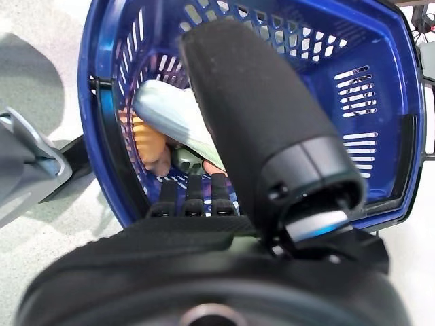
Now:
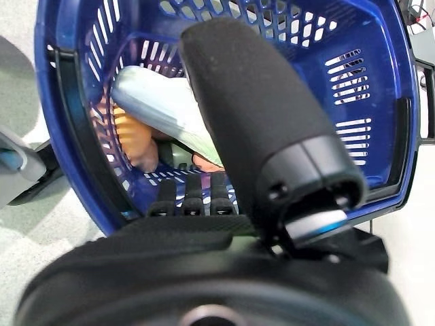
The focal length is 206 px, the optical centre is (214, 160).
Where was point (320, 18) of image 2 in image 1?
[330, 37]
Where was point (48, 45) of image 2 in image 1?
[90, 76]
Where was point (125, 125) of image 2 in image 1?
[142, 133]
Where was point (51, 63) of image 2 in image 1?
[92, 90]
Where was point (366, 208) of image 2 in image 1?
[371, 220]
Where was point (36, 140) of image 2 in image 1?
[58, 143]
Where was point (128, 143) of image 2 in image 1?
[144, 149]
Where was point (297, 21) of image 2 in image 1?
[308, 39]
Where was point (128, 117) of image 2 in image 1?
[145, 126]
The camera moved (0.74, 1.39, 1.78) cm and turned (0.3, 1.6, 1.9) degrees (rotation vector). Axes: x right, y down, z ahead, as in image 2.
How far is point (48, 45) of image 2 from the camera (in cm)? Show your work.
In image 1: (90, 76)
Lens distortion: small
Without the rotation = (90, 76) rotated by (-0.3, -1.6, -1.9) degrees = (80, 80)
Parallax in y = 80 - 45 = 35 px
Pixels from centre = 80 - 160 = -80 px
Depth = (focal length * move down - pixels from centre * move ahead) / parallax = (206 * 1.39 - (-80) * 1.78) / 35 = (286.34 - (-142.4)) / 35 = 428.74 / 35 = 12.2 cm
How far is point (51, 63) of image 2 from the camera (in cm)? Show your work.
In image 1: (92, 90)
Lens distortion: small
Without the rotation = (92, 90) rotated by (-0.3, -1.6, -1.9) degrees = (82, 94)
Parallax in x = 82 - 51 = 31 px
Pixels from centre = 82 - 214 = -132 px
Depth = (focal length * move right - pixels from centre * move ahead) / parallax = (206 * 0.74 - (-132) * 1.78) / 31 = (152.44 - (-234.96)) / 31 = 387.4 / 31 = 12.5 cm
